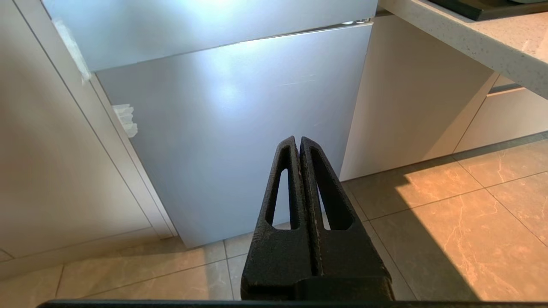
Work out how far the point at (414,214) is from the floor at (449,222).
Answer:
Best guess: 14.3 cm.
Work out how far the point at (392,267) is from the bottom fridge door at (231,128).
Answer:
Best guess: 80.3 cm.
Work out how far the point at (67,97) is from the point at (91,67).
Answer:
Best guess: 17.5 cm.
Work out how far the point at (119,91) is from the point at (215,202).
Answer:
Best guess: 47.5 cm.
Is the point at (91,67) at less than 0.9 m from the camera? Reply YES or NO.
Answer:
YES
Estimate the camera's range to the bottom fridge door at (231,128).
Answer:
About 74.3 cm.
